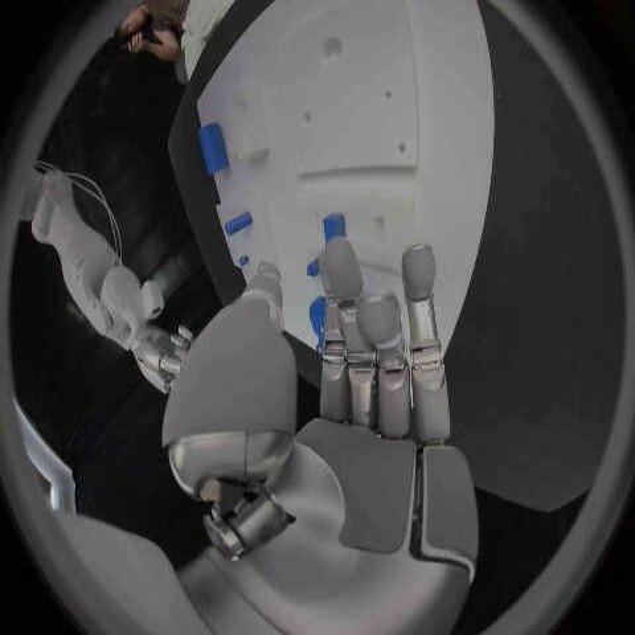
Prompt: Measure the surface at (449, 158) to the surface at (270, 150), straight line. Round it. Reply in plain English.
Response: A straight line from the surface at (449, 158) to the surface at (270, 150) would be 17 cm long.

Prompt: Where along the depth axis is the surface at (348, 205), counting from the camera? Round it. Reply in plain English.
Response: The surface at (348, 205) lies at roughly 14 cm from the camera.

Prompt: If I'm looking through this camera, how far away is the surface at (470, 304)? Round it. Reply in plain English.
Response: From the viewpoint of this photo, the surface at (470, 304) is 13 cm away.

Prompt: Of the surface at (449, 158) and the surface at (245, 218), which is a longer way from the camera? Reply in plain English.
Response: Between the surface at (449, 158) and the surface at (245, 218), the more distant from the lens is the surface at (245, 218).

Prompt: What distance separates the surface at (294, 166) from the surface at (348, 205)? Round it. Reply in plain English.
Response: The estimated distance from the surface at (348, 205) to the surface at (294, 166) is 7 cm.

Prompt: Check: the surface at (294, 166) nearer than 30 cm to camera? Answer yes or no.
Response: Yes.

